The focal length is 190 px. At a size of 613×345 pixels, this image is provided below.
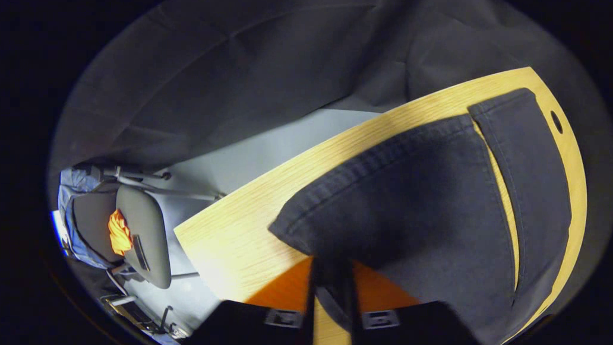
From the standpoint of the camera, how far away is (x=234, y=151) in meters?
1.002

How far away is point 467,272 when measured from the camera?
113 mm

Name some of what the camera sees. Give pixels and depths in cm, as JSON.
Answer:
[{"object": "jeans", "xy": [428, 201], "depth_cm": 13.2}]

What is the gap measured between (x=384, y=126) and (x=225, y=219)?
0.174m

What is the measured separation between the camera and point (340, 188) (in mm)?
146

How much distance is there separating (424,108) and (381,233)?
0.448 ft

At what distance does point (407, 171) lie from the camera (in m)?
0.138

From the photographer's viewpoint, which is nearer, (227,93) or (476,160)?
(476,160)

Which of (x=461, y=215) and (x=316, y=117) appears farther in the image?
(x=316, y=117)

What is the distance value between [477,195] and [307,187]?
0.161m

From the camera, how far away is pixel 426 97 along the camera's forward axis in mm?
147

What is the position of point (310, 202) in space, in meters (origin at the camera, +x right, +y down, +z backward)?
(0.003, 0.027, -0.149)

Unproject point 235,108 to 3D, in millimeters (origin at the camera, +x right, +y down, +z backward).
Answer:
(-268, -267, -636)

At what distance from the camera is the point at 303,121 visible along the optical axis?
92.0 cm

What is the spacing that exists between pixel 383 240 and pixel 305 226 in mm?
65

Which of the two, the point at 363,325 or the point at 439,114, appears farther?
the point at 439,114

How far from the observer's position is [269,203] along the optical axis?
0.524 feet

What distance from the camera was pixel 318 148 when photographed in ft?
0.519
